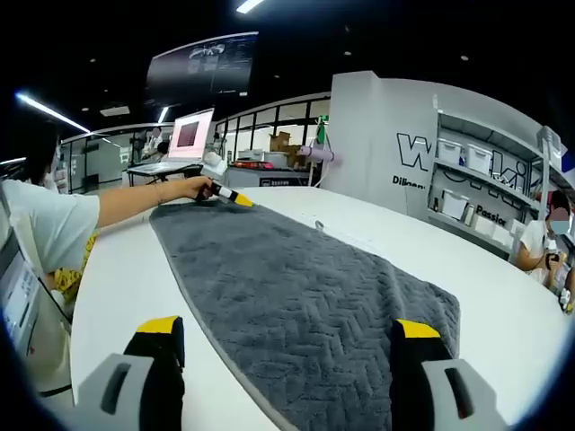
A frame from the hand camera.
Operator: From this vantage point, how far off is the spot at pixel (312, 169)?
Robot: Maybe 255 cm.
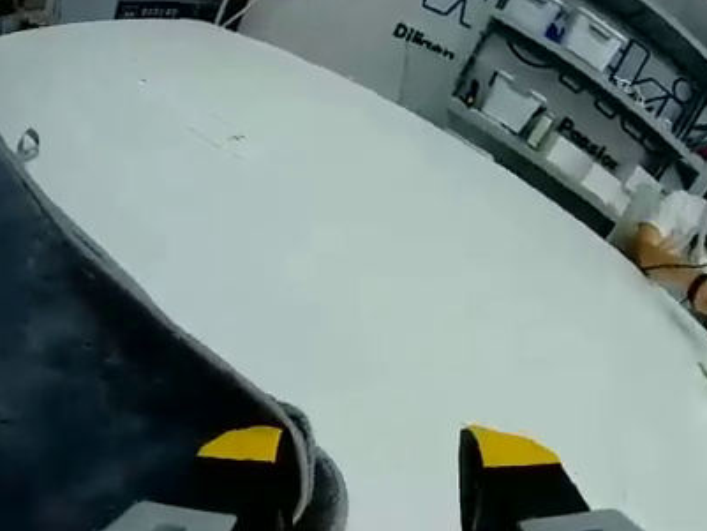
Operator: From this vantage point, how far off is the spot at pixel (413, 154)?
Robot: Maybe 58 cm.
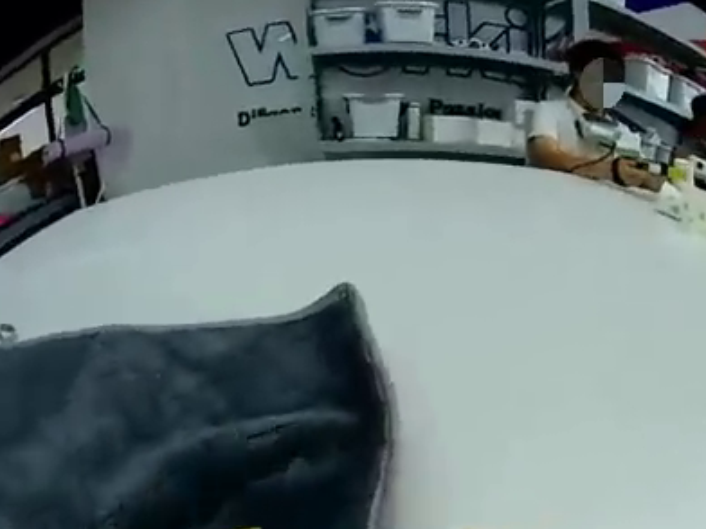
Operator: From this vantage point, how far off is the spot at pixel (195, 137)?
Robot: Maybe 239 cm.
